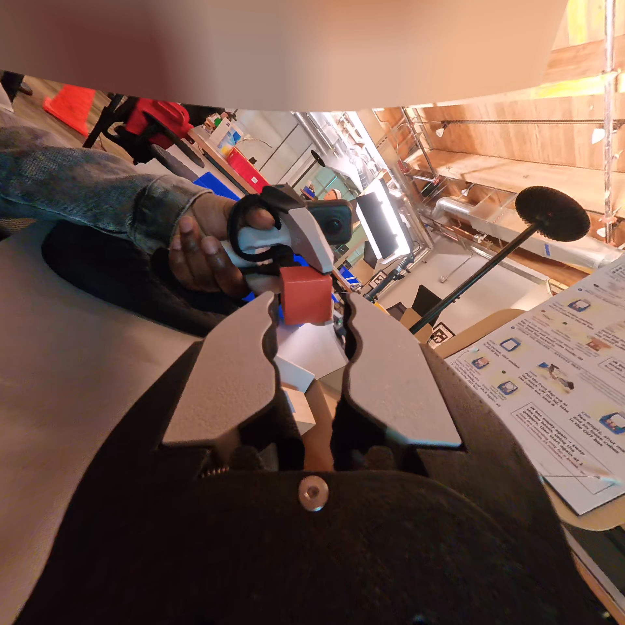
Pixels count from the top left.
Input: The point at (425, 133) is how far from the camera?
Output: 4612 mm.
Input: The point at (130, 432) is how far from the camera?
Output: 64 mm.
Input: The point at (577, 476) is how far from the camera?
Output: 365 mm.
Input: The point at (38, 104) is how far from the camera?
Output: 2059 mm.
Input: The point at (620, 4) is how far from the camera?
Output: 1806 mm.
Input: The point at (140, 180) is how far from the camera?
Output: 237 mm.
